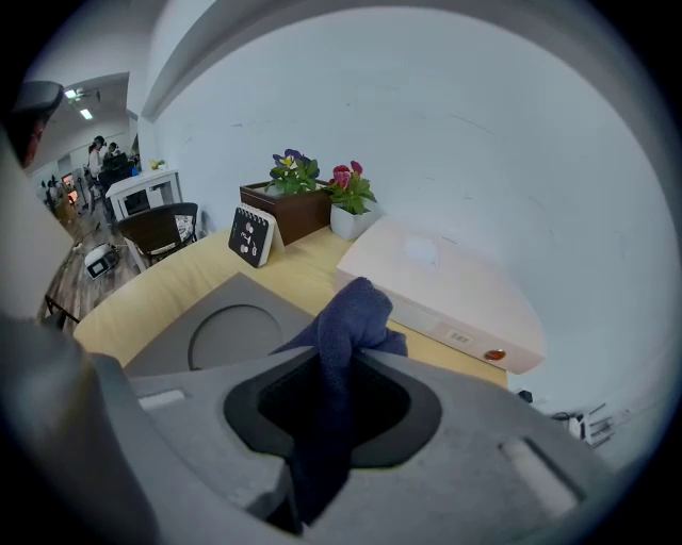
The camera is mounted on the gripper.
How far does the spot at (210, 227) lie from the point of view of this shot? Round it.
I'd estimate 88 cm.

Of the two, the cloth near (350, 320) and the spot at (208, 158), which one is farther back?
the spot at (208, 158)

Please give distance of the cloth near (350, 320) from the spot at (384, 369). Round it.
I'd say 4 cm.

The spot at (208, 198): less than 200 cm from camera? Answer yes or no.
yes

